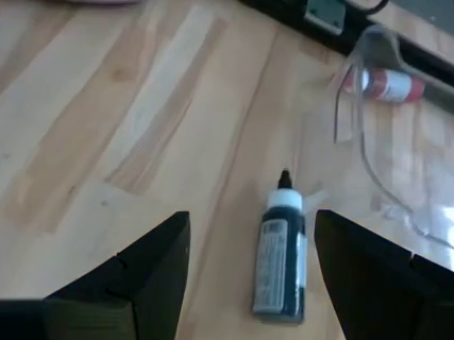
Prompt: How far must I translate sideways so my jaws align with the small dark bottle?
Response: 23 mm right

Prompt: Please estimate how far the small dark bottle lies ahead of the gripper tips along its pointing axis.
Response: 109 mm

Prompt: In this camera frame, is the small dark bottle above or below where the gripper is pointing, i.e. should it move up or down?
Response: down

